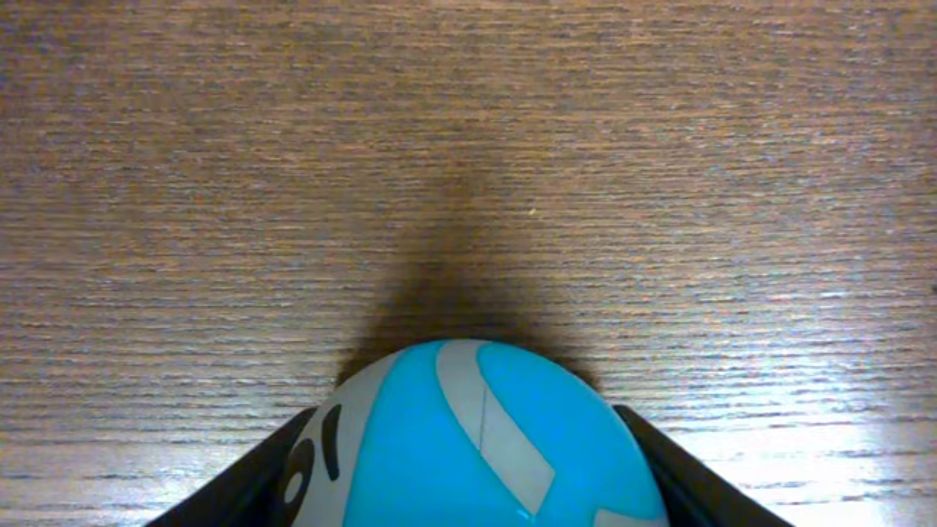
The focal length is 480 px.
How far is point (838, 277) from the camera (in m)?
0.10
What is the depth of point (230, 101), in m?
0.10
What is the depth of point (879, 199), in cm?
9.7
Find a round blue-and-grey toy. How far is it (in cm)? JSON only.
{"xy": [463, 438], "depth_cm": 6.6}
